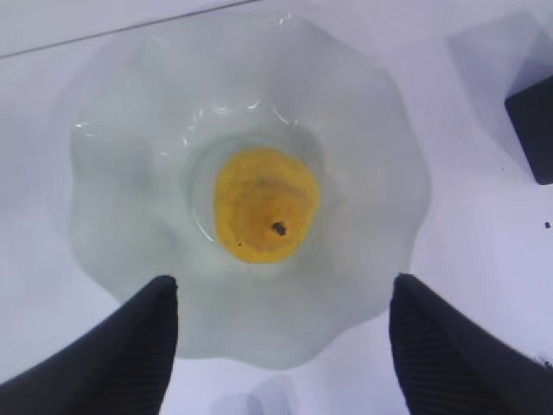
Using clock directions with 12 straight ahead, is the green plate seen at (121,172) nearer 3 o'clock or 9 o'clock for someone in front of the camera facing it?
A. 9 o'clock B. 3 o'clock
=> B. 3 o'clock
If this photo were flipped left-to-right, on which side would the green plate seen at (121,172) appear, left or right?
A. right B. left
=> A. right
